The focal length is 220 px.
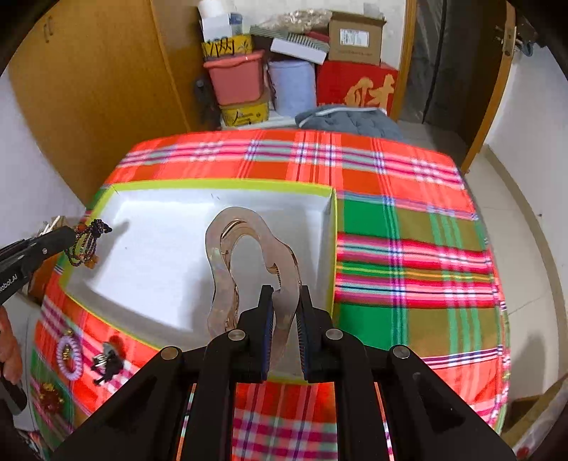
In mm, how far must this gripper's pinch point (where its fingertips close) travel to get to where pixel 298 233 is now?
79

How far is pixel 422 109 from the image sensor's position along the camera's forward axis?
3.893 ft

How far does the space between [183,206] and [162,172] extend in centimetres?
9.9

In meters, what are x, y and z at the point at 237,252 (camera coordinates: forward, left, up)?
(0.189, 0.040, -0.013)

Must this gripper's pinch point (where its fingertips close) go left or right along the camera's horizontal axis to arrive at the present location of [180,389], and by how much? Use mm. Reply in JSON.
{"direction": "left", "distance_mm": 34}

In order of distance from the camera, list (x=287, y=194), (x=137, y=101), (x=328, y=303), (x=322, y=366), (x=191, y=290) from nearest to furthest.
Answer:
1. (x=322, y=366)
2. (x=328, y=303)
3. (x=191, y=290)
4. (x=287, y=194)
5. (x=137, y=101)

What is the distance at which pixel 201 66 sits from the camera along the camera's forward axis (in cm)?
61.3

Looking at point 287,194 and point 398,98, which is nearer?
point 287,194

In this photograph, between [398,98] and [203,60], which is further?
[398,98]

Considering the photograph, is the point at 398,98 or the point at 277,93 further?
the point at 398,98

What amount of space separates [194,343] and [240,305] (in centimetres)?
5.0

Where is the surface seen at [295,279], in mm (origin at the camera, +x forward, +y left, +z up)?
(104, -6, -20)

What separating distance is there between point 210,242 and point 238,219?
0.023 meters

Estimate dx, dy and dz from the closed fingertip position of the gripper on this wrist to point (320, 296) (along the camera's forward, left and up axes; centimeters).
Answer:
(3.4, -2.8, -0.9)

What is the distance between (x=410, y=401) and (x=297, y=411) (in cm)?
11.2

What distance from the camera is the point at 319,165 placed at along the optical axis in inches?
9.79

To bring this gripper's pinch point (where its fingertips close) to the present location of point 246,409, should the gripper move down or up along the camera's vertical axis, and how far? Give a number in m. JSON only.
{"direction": "down", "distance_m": 0.087}

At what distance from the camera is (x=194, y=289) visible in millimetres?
173

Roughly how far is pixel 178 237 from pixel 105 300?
111 mm

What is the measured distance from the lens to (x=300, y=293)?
104mm

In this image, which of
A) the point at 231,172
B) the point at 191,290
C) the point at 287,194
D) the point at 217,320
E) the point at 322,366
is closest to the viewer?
the point at 322,366

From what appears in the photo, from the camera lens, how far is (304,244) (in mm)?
190

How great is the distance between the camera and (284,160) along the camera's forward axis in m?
0.256

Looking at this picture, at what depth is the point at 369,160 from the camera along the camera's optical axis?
250 mm

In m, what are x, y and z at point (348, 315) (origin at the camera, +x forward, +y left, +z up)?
(0.156, -0.051, -0.060)

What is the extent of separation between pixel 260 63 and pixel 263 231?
2.805ft

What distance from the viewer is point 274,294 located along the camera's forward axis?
103 millimetres
